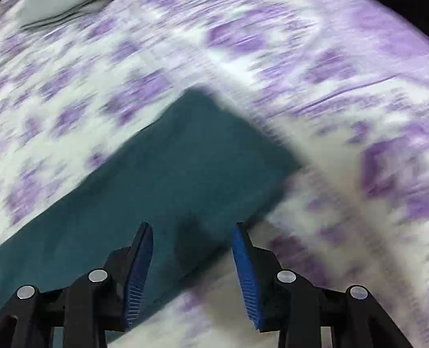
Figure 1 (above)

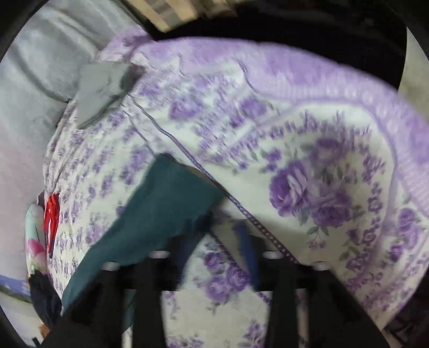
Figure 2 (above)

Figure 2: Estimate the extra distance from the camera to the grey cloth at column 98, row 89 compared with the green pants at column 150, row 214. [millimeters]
around 183 mm
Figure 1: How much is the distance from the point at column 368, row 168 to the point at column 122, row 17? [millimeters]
around 384 mm
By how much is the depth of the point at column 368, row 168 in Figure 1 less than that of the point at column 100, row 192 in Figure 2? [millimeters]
102 mm
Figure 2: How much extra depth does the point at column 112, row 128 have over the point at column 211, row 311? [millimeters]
around 210 mm
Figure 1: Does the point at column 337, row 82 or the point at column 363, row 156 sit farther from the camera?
the point at column 337, row 82
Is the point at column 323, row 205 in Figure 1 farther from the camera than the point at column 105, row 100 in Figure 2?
no
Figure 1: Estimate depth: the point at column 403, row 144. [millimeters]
around 140 mm
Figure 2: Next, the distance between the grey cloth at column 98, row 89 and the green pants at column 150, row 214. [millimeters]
around 461 mm
